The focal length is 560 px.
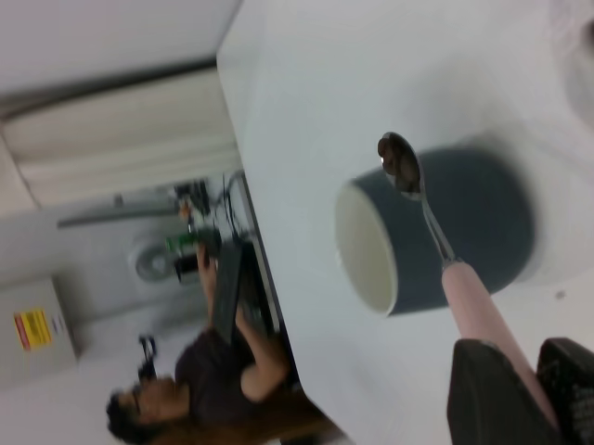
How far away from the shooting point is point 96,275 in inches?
113.86

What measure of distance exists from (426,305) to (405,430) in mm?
317

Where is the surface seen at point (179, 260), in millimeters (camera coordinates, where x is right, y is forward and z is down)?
(-499, 2503, 143)

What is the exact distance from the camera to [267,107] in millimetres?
714

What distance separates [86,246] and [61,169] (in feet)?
6.95

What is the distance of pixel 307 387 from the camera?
0.94 meters

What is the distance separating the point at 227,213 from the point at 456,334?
4.025 ft

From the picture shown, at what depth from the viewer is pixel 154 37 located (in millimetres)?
768

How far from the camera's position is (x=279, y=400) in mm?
1847

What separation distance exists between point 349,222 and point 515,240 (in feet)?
0.29

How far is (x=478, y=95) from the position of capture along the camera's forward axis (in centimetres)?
32.4

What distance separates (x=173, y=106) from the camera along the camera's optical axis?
2.999 feet

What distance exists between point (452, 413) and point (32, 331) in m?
3.01

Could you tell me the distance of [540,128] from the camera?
28.6 centimetres

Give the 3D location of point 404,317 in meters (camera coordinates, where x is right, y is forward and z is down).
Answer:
(0.099, 0.499, 0.079)

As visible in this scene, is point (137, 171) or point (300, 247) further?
point (137, 171)

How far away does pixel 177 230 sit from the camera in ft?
9.32

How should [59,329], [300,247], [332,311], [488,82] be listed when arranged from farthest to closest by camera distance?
1. [59,329]
2. [300,247]
3. [332,311]
4. [488,82]

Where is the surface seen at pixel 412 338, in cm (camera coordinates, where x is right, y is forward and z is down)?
(10.5, 49.4, 9.7)

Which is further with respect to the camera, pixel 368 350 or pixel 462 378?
pixel 368 350

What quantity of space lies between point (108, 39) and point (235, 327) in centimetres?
82.7

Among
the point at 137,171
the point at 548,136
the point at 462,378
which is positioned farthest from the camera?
the point at 137,171
